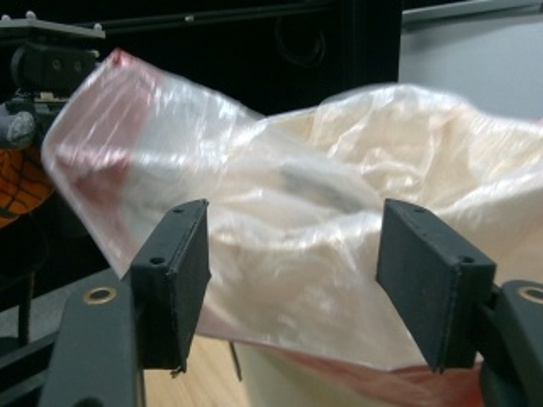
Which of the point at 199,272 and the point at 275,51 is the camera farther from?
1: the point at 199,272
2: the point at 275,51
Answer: 2: the point at 275,51
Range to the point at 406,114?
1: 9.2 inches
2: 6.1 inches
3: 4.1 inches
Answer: 1: 9.2 inches
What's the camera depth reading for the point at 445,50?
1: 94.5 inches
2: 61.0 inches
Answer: 2: 61.0 inches
